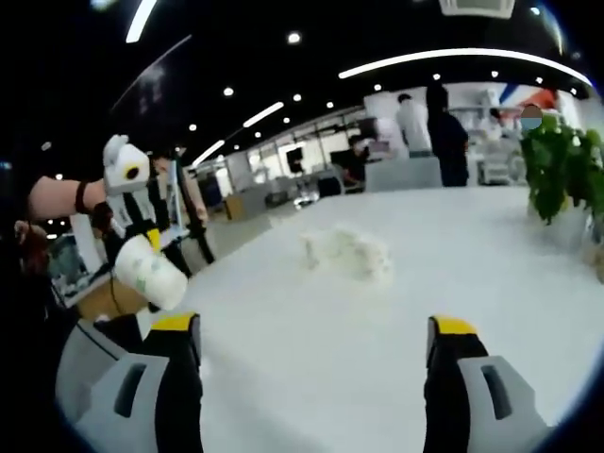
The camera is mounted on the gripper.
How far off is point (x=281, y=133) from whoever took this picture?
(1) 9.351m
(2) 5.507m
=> 2
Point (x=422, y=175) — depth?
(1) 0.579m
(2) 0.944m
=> 2
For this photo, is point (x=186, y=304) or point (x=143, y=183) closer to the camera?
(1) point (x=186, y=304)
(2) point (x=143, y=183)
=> 2
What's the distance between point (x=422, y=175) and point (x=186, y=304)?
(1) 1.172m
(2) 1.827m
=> 1
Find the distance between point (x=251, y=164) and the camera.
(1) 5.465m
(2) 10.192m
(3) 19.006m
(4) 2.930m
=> 1
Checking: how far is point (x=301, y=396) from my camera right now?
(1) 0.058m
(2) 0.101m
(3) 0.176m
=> 3
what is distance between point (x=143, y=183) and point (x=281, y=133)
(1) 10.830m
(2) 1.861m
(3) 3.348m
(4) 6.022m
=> 4
